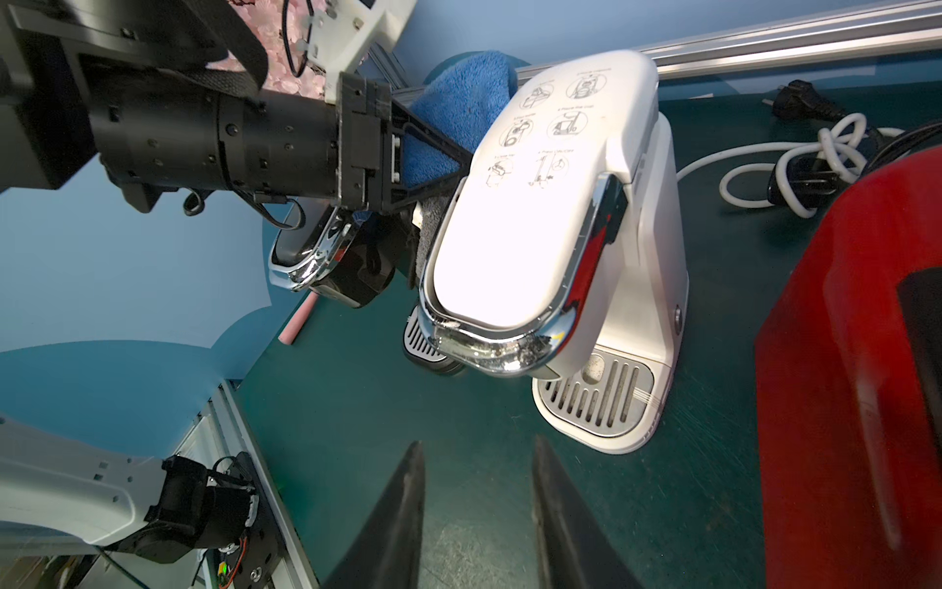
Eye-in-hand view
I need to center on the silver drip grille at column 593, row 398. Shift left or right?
right
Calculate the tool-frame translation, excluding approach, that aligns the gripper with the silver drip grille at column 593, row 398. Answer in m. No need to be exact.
0.12 meters to the right; 0.14 meters down
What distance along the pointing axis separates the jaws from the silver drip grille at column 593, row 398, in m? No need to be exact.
0.17 meters
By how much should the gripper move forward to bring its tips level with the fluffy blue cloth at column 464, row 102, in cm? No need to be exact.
20 centimeters
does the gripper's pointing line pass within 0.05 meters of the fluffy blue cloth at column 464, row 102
no
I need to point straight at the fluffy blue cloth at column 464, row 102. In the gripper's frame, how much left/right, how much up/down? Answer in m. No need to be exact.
0.01 meters to the left; 0.09 meters up
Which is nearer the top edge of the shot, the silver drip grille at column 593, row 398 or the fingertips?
the silver drip grille at column 593, row 398
